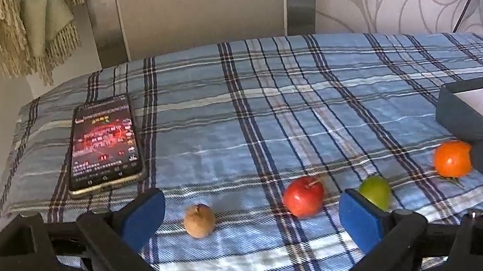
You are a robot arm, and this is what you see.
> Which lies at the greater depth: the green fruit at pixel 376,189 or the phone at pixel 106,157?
It's the phone.
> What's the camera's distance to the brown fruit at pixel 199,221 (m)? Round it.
0.22 m, roughly.
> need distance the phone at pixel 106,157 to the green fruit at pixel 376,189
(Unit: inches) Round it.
Close to 10 in.
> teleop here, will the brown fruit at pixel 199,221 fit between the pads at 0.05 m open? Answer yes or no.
yes
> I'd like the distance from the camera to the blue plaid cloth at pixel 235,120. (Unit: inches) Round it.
It's 14 in away.
